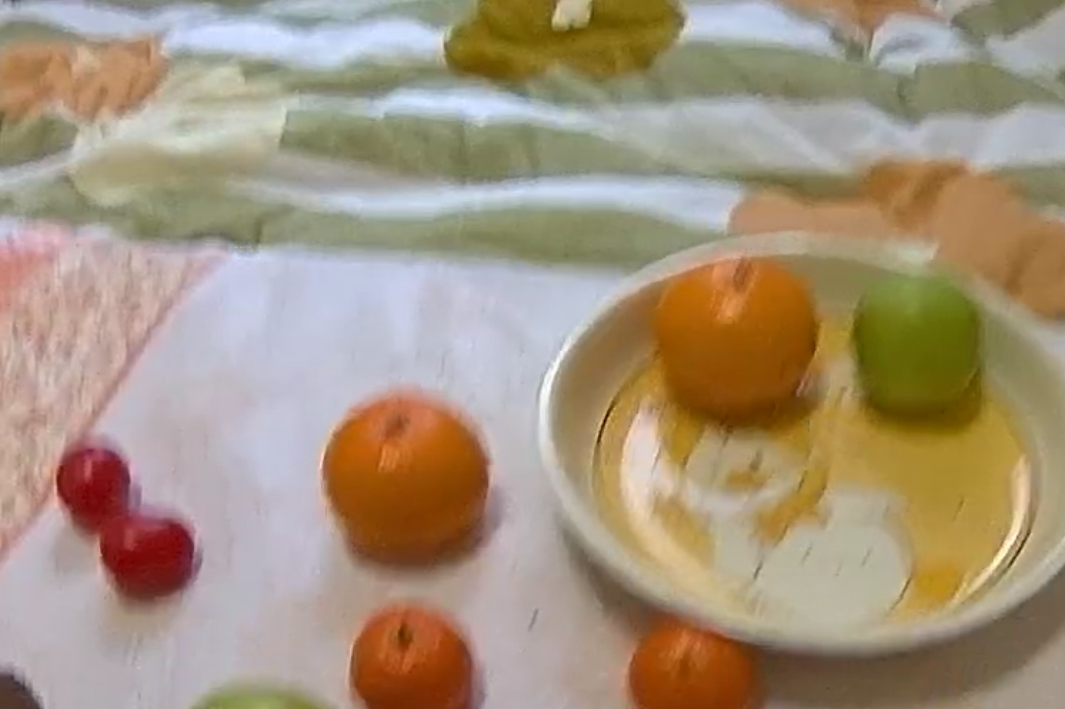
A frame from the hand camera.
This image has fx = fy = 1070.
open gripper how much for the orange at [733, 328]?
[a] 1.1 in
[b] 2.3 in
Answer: [b] 2.3 in
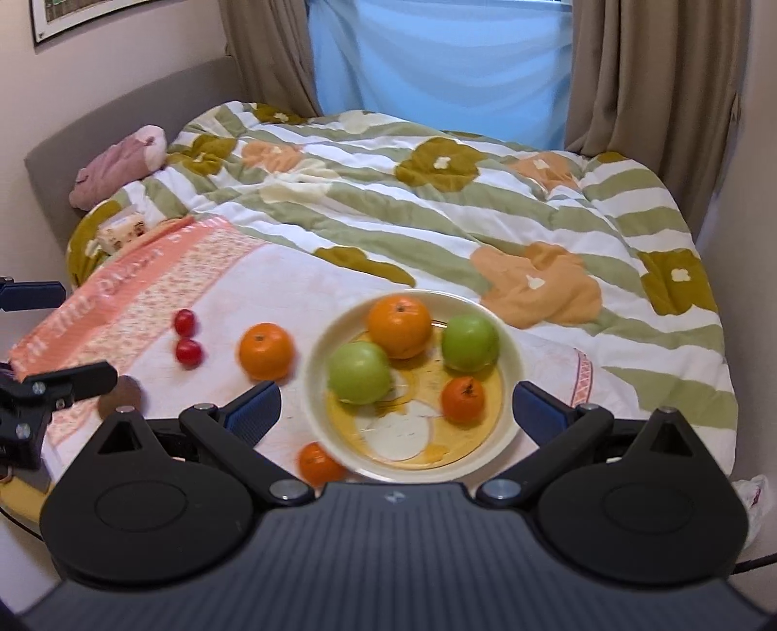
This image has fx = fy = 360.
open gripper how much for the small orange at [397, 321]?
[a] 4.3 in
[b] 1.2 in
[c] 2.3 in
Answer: [c] 2.3 in
